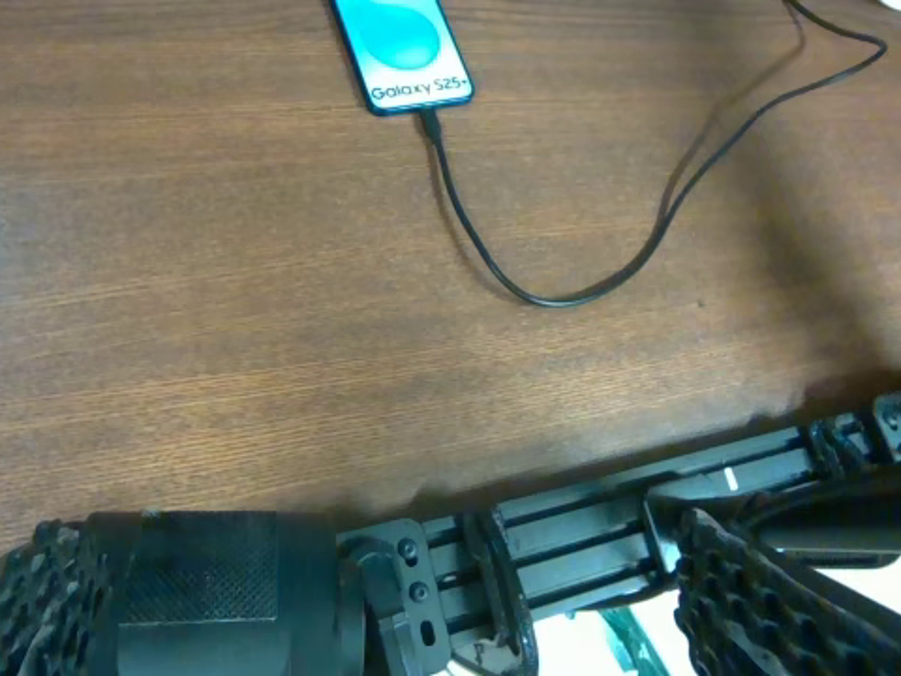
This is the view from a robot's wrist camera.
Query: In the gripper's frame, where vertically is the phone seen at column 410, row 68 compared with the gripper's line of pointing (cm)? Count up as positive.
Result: +5.6
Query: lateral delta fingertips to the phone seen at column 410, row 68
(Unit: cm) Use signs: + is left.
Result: -0.8
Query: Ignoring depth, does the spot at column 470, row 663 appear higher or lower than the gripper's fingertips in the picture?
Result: Lower.
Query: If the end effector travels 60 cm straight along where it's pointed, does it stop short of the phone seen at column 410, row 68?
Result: No.
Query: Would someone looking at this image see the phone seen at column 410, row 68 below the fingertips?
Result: No.
